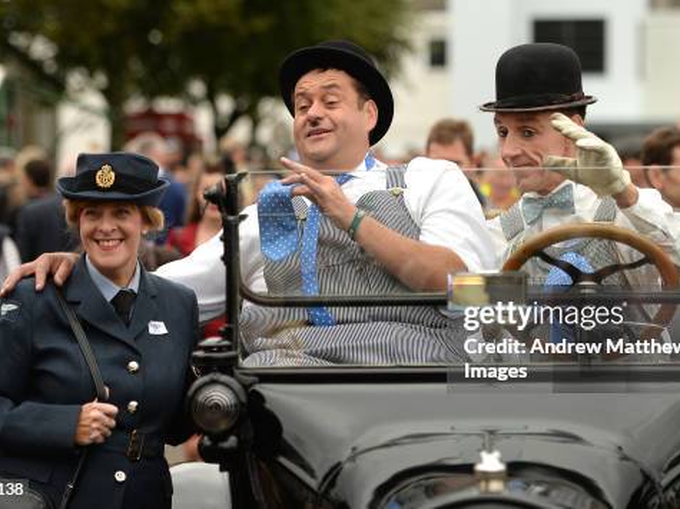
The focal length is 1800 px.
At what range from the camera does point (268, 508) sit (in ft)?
15.2

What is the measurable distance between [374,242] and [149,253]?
313 cm

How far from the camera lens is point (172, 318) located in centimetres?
525

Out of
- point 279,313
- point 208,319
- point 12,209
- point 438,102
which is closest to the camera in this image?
point 279,313

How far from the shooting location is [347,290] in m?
4.79

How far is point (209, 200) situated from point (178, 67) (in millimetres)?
33528

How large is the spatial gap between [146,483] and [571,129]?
157 cm

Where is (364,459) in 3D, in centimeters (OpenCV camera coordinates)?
(6, 49, 427)

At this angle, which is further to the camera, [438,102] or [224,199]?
[438,102]

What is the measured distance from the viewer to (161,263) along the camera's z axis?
27.0 feet

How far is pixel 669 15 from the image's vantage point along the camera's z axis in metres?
56.3

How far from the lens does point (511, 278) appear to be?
4.54 metres

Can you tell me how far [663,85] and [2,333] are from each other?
51816 mm

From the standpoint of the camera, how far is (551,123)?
5.10 metres

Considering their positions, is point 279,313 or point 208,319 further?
point 208,319

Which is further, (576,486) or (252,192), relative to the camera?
(252,192)

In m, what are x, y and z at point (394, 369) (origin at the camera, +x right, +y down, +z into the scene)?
(0.14, 0.29, 4.60)

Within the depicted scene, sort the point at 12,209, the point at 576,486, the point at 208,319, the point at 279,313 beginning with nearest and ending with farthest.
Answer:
the point at 576,486 < the point at 279,313 < the point at 208,319 < the point at 12,209

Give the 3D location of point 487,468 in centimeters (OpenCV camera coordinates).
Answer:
(32, 47, 395)

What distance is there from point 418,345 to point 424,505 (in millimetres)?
833

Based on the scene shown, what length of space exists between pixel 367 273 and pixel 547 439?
0.83 m

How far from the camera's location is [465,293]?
4562 mm

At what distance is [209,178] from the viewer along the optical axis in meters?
10.5
